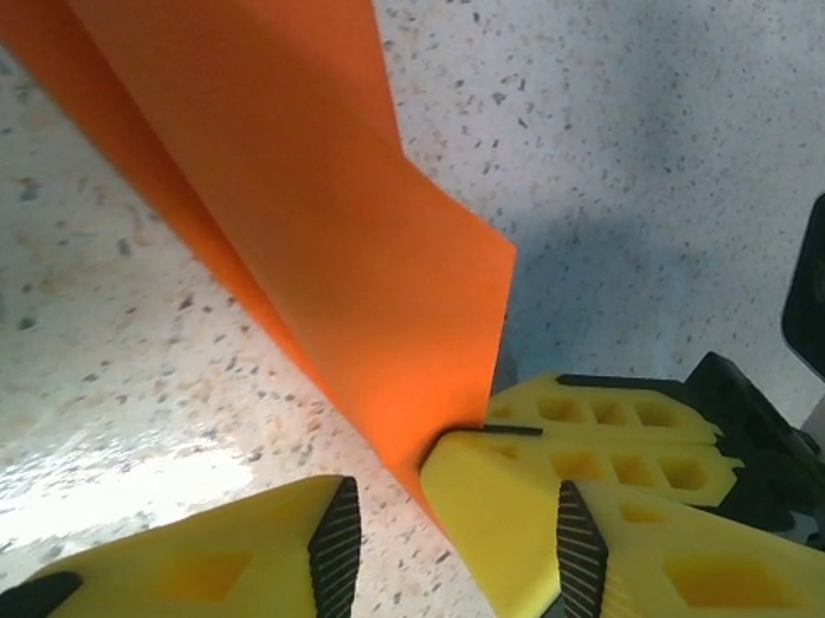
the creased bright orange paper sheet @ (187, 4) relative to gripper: Left: 47 millimeters, up: 63 millimeters, forward: 51 millimeters.
